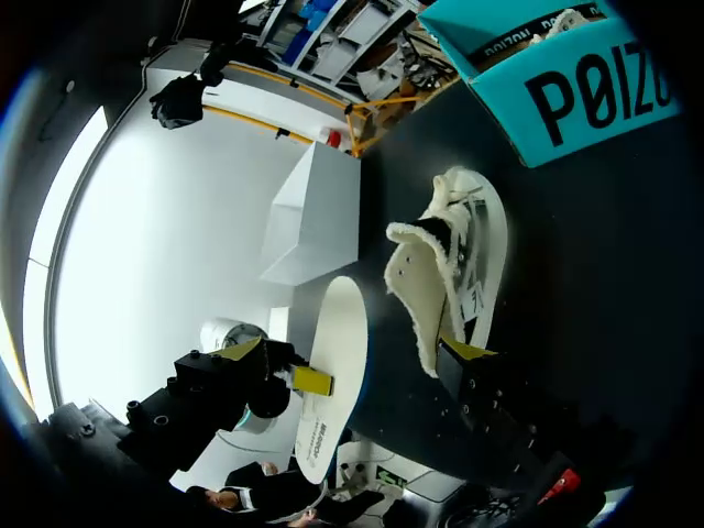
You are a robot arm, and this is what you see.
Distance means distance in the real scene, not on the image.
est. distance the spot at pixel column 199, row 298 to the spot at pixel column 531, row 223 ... 165 cm.
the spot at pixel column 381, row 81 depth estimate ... 184 cm.
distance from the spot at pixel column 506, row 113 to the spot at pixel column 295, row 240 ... 77 cm.
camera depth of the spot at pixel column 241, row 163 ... 160 cm.
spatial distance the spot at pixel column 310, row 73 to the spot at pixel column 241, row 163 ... 115 cm.
